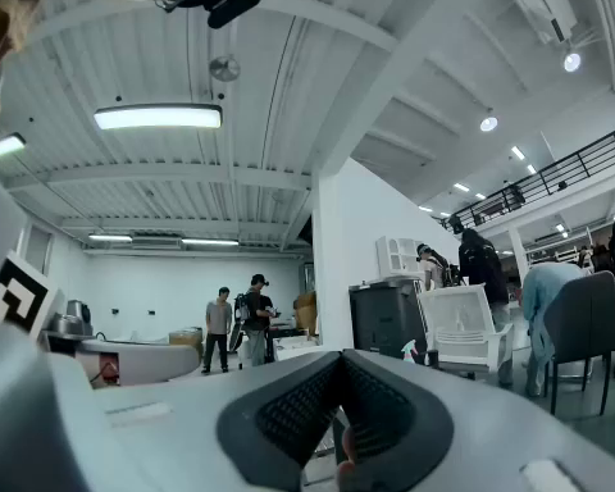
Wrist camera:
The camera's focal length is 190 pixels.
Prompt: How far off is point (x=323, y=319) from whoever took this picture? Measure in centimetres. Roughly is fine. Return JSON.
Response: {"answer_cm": 175}

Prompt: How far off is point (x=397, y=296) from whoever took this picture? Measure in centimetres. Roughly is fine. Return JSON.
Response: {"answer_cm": 139}

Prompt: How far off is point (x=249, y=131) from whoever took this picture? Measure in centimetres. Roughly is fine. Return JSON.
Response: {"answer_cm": 186}

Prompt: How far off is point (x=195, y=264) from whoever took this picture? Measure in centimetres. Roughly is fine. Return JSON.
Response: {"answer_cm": 457}

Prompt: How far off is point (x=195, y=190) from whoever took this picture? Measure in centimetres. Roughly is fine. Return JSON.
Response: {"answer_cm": 284}

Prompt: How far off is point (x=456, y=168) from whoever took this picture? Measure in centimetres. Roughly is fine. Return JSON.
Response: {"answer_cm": 506}

